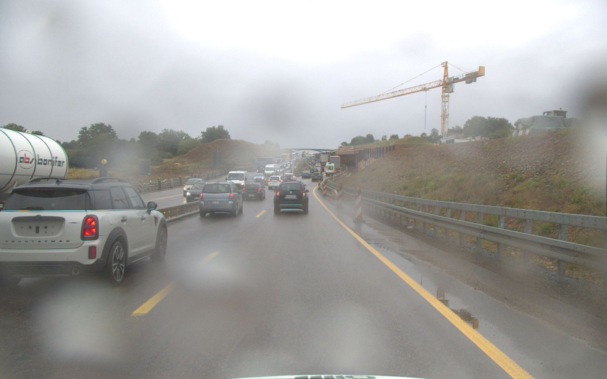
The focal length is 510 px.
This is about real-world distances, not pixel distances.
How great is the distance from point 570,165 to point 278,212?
1378 cm

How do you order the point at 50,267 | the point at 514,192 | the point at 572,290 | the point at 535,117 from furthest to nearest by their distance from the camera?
the point at 535,117 > the point at 514,192 > the point at 572,290 > the point at 50,267

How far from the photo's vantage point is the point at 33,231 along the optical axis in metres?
6.54

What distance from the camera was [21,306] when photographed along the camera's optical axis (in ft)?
20.9

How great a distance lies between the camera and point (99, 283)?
6.66 meters

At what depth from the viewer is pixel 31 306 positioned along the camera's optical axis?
6411 mm

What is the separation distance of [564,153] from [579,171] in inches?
146

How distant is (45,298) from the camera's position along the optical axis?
639 centimetres

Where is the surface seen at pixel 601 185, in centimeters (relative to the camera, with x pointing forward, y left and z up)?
(1672, -961, 4)

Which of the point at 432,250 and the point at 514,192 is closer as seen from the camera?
the point at 432,250

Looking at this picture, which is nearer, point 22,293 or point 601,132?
point 22,293

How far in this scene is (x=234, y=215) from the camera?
77.1ft

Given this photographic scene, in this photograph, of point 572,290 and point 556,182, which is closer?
point 572,290

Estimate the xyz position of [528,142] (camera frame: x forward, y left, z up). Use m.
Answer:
(30.96, -13.32, 2.56)

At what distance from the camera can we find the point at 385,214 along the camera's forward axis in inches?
1026

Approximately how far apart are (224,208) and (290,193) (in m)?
4.04

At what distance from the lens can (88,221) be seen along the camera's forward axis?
677 cm

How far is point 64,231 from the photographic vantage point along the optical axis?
6.54 metres

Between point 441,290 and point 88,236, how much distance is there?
5.06 metres

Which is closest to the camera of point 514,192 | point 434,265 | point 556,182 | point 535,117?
point 434,265

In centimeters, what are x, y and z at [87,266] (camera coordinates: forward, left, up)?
(663, 288, -99)

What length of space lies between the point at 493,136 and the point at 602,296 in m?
35.1

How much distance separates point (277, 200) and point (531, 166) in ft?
43.6
